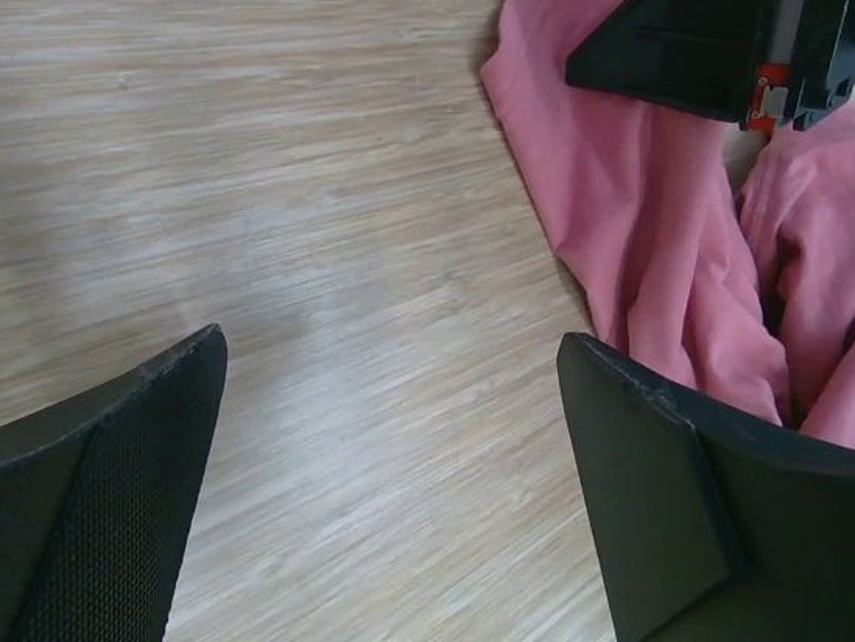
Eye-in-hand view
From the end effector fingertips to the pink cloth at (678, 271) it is 16.0 centimeters.
